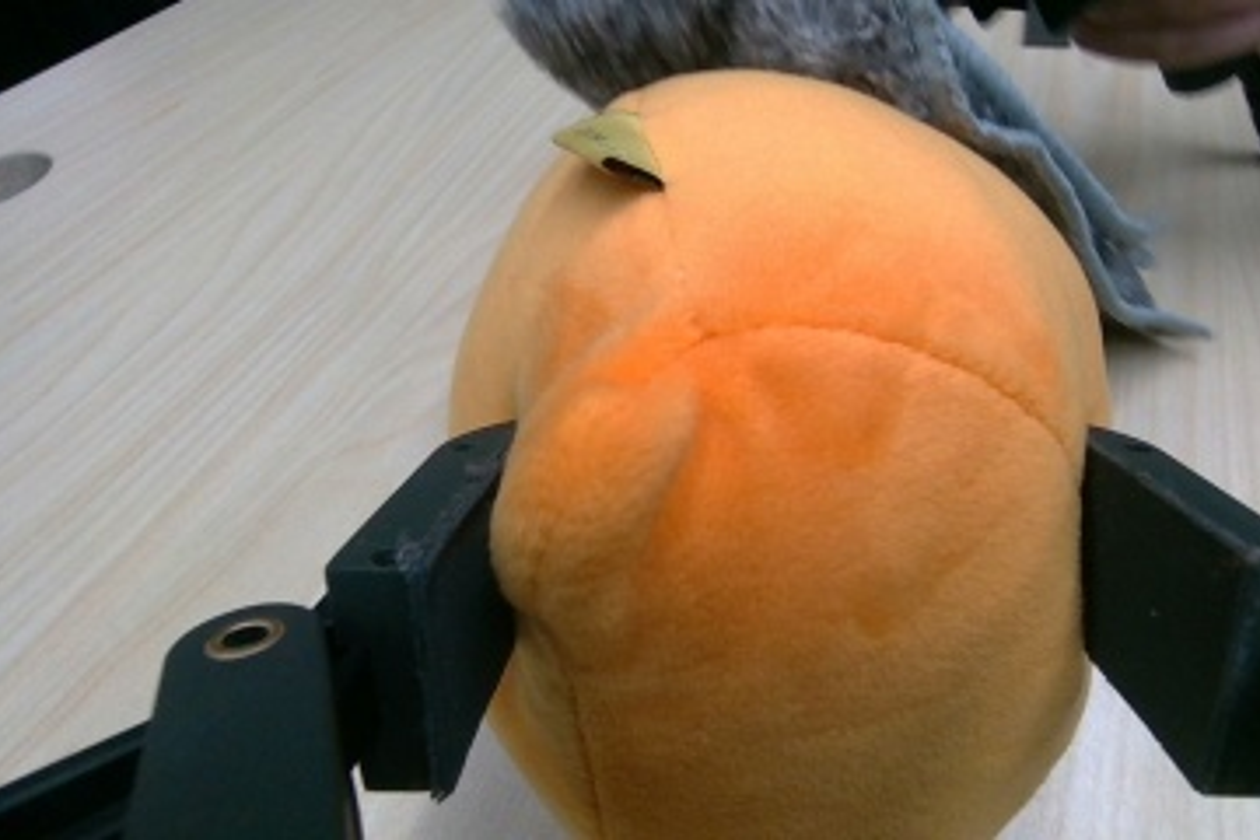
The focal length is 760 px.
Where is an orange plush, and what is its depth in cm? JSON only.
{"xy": [785, 341], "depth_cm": 6.9}
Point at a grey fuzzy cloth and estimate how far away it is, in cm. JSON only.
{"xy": [887, 47], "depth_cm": 14.7}
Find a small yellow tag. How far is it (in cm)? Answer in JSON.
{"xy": [603, 138], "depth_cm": 8.0}
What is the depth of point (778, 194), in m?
0.074
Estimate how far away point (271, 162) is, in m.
0.325
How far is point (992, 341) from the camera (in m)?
0.072
